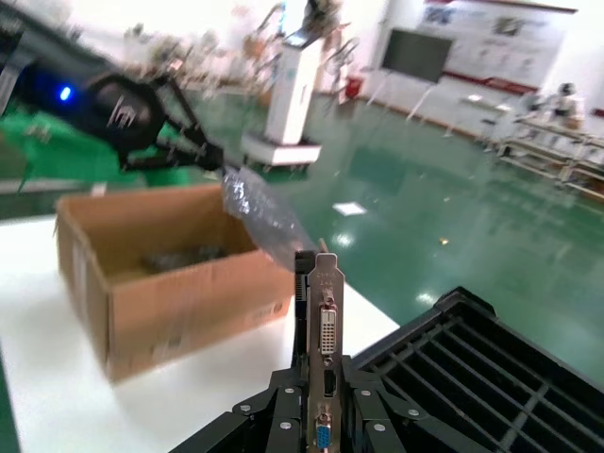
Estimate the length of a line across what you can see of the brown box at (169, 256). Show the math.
Real size ≈ 28.4 cm
Opposite edges: (144, 190), (203, 345)
Size in pixels = sqrt((203 - 144)^2 + (345 - 190)^2) = 166 px
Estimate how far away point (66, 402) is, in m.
0.460
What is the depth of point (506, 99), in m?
6.523
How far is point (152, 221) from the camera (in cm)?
67.4
